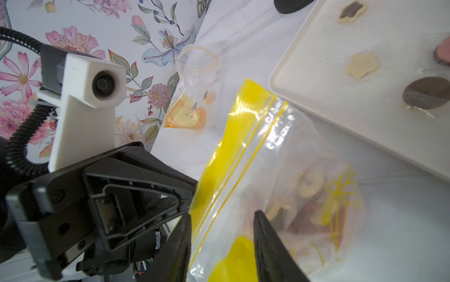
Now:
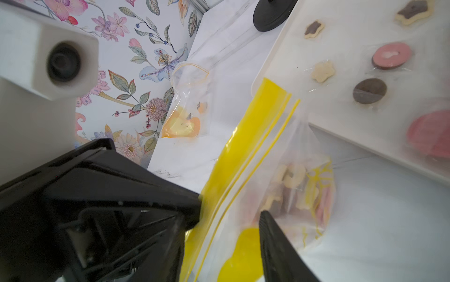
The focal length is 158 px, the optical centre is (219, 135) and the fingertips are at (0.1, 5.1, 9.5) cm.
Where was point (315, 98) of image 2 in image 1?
[349, 97]
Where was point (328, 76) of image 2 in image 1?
[368, 70]
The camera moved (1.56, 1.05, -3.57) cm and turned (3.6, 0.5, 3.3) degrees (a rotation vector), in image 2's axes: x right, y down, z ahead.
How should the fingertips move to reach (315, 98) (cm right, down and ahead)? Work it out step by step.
In image 1: (349, 97)
Lens distortion: small
Corrected for the turn = (349, 97) rotated by (-3.6, -0.5, -3.3) degrees = (343, 100)
Shift in x = 343 - 315 = 28 px
Pixels from centre = 343 - 219 = 124 px
Depth = (focal length * move right - pixels from centre * move ahead) / shift = (158 * 1.56 - 124 * (-3.57)) / 28 = (246.48 - (-442.68)) / 28 = 689.16 / 28 = 24.6 cm
Right of the camera ~ 14.9 cm
Down from the camera ~ -5.4 cm
From the fingertips = (right, down, depth) - fingertips = (14.9, -5.4, 24.6) - (0.1, 5.1, 9.5) = (14.8, -10.5, 15.1) cm
Would closing now pinch that exact spot? no
